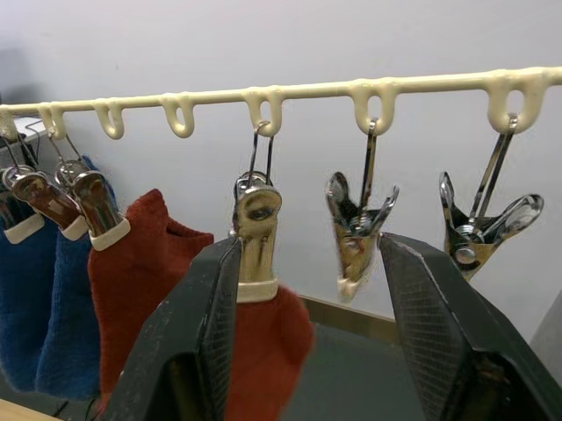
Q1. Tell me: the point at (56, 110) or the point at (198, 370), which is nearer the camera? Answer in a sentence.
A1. Comparing how far the point at (56, 110) and the point at (198, 370) are from the camera, the nearer is the point at (198, 370).

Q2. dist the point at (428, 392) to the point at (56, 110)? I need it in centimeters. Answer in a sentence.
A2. A string stretched from the point at (428, 392) to the point at (56, 110) would measure 24.9 centimetres.

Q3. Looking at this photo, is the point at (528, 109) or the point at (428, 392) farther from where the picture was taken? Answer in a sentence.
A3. Of the point at (528, 109) and the point at (428, 392), the one sitting further away is the point at (528, 109).

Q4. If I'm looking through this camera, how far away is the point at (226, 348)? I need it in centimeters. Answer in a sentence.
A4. The depth of the point at (226, 348) is 7.7 centimetres.

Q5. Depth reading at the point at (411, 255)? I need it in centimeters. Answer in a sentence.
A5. As far as I can tell, the point at (411, 255) is 8.4 centimetres from the camera.

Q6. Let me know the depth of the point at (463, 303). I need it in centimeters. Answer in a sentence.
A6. The point at (463, 303) appears at a camera distance of 6.7 centimetres.

